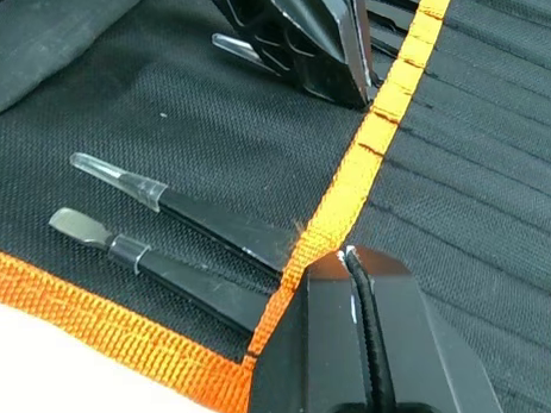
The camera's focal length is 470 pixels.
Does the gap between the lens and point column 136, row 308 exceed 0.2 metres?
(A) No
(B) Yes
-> (A)
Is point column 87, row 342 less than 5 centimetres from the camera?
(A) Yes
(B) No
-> (B)
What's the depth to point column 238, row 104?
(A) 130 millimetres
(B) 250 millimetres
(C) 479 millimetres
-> (A)
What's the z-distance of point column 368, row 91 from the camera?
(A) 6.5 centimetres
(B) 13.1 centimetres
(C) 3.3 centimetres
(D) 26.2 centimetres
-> (B)
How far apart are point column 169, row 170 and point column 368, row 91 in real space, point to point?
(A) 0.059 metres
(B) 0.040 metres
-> (A)
